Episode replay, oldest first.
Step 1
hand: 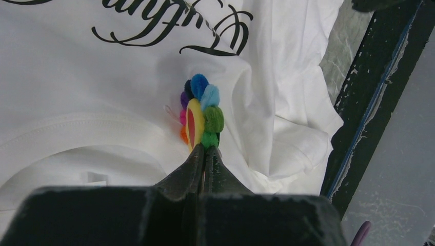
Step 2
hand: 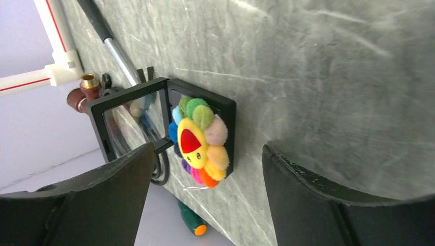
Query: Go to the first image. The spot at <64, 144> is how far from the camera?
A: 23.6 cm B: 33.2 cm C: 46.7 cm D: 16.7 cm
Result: D
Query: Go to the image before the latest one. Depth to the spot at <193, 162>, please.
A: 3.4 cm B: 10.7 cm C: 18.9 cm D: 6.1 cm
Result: B
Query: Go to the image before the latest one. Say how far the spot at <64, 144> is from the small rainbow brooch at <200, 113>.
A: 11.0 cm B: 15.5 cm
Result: A
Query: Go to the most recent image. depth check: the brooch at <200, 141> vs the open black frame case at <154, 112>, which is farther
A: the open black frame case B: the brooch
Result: A
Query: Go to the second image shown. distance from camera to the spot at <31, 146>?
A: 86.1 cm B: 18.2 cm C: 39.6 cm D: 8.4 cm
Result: C
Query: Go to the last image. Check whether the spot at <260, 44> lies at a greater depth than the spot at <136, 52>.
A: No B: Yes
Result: A
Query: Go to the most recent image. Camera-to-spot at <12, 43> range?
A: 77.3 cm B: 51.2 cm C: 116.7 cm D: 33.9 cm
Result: D
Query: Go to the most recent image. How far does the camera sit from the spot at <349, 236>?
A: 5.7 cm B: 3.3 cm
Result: A
